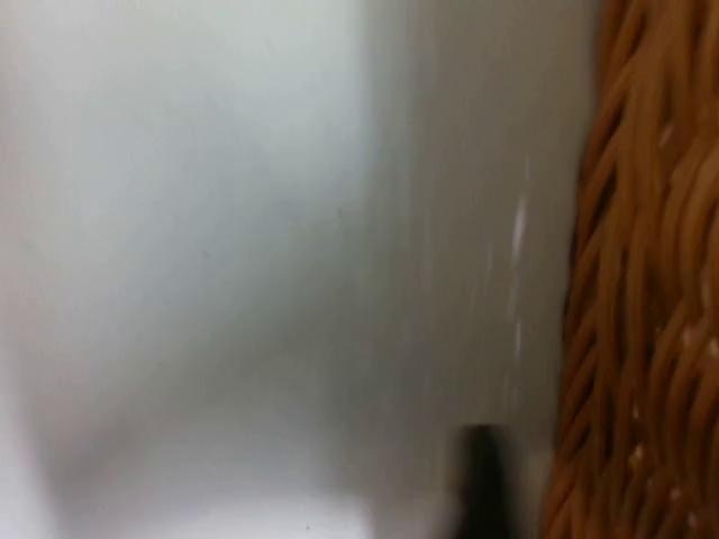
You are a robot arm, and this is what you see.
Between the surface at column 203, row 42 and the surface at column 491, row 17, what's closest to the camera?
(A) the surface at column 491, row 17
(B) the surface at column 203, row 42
B
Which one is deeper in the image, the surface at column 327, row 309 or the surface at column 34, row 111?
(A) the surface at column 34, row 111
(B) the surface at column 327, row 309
B
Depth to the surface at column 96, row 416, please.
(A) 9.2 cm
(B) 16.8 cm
A
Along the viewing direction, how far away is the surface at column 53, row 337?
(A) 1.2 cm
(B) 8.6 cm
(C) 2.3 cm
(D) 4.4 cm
B
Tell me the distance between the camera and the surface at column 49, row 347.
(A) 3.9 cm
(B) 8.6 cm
B
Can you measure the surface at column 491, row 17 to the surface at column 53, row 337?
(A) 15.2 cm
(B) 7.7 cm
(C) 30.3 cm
B
